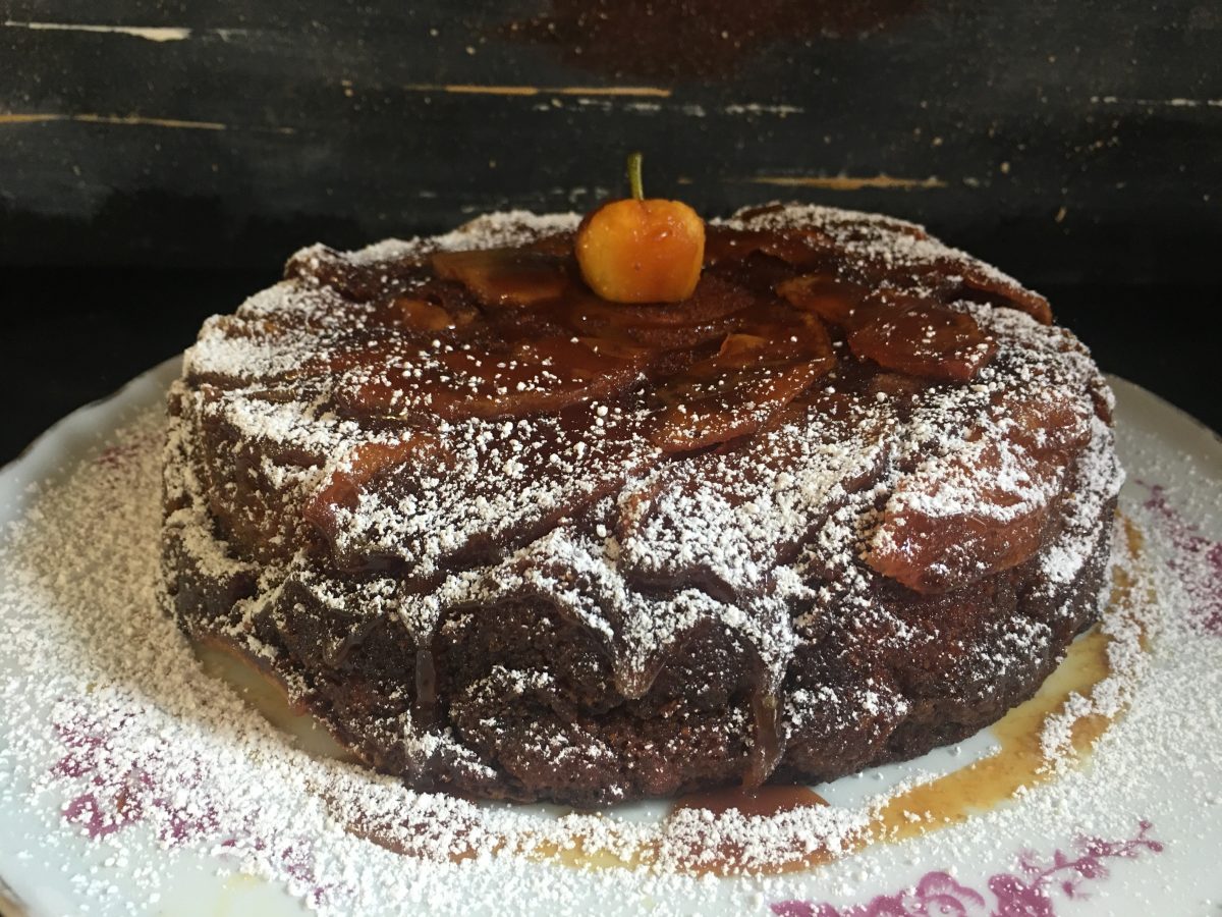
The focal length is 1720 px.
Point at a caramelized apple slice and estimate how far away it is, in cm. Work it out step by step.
Pixel: (493, 381)
Endpoints: (336, 396), (644, 365)
Span in pixels = √((644 - 336)² + (396 - 365)²) = 310 px
Actual span ≈ 7.0 cm
Distance from the camera = focal length · actual span / span in pixels = 1720 · 7.0 / 310 = 38.8 cm
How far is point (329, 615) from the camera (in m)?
0.37
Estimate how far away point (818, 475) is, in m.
0.37
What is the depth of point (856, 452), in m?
0.38
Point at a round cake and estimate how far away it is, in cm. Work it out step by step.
Pixel: (640, 505)
Endpoints: (170, 505), (1116, 490)
Span in pixels = √((1116 - 170)² + (505 - 490)²) = 946 px
Actual span ≈ 20.8 cm
Distance from the camera = focal length · actual span / span in pixels = 1720 · 20.8 / 946 = 37.8 cm
